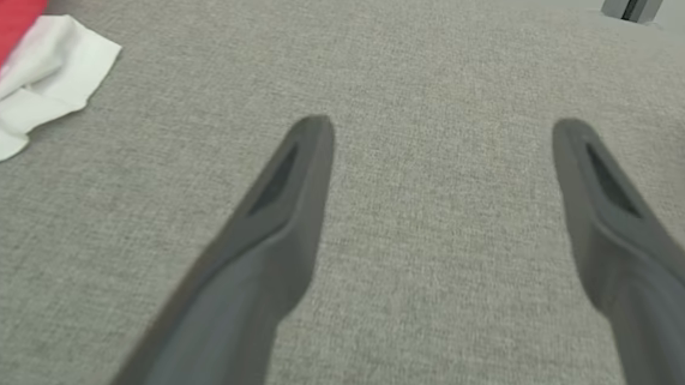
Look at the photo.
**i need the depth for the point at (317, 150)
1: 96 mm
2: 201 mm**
1

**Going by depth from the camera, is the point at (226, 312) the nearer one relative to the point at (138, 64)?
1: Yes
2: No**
1

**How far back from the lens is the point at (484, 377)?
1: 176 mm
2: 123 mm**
1

